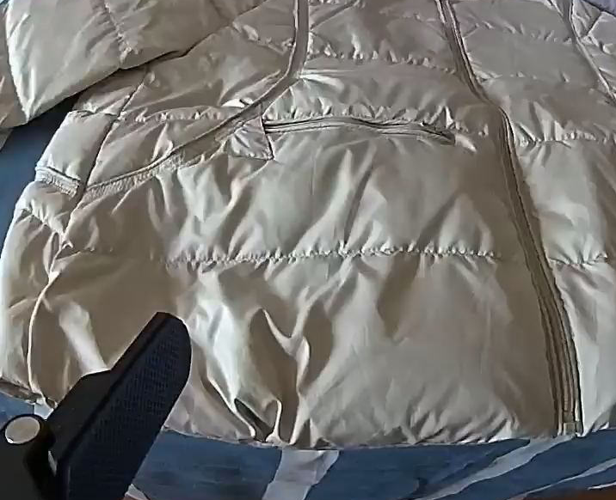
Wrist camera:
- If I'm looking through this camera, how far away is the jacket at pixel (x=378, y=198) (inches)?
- ~11.2 in
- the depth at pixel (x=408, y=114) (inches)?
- ~13.2 in
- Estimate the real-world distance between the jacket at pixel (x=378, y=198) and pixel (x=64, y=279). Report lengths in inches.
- ~6.8 in
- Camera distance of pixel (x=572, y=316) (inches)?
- ~10.3 in
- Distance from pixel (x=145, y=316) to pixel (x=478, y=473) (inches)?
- ~9.4 in
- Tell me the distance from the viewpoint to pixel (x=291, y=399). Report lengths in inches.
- ~9.0 in
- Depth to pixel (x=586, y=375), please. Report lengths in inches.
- ~9.6 in
